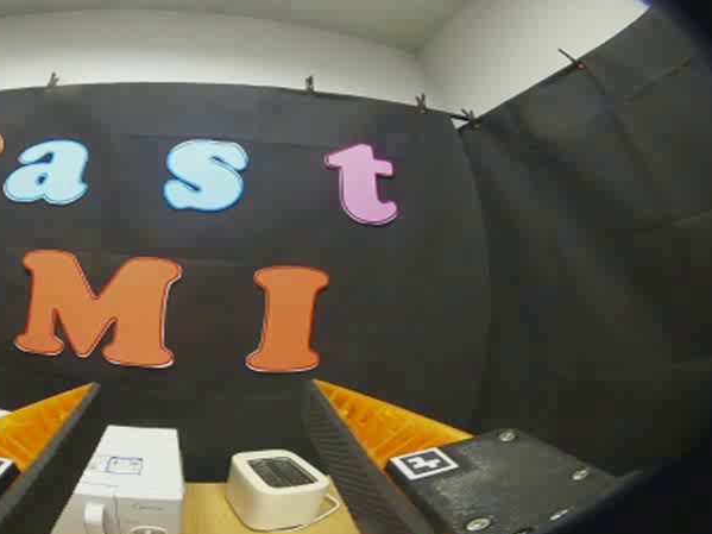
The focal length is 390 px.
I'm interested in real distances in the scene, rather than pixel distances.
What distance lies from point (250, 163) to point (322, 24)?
1.115 m

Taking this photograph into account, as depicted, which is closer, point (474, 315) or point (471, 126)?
point (474, 315)

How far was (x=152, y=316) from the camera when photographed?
2.385ft

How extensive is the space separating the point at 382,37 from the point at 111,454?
78.12 inches

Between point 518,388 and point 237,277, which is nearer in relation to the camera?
point 237,277

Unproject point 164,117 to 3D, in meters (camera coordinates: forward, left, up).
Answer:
(0.830, 0.457, 0.445)

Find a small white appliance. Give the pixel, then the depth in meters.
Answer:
(277, 487), 0.544 meters

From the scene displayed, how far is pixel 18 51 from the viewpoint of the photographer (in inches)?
33.98

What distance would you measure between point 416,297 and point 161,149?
0.758 meters

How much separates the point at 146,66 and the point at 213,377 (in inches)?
48.79

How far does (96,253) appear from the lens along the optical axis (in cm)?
70.3

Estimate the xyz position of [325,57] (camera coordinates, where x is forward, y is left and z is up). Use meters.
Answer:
(1.406, 0.049, 0.980)

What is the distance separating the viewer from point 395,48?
1613mm

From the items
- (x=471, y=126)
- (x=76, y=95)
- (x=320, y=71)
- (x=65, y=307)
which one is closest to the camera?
(x=65, y=307)

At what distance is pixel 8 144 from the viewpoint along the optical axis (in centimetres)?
65.3

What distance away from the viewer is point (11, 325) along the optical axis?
59.0cm

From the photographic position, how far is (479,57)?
51.72 inches

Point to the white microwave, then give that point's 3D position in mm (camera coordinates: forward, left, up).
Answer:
[125,495], at (304, 219, -301)

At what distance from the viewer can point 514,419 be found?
89.9 cm
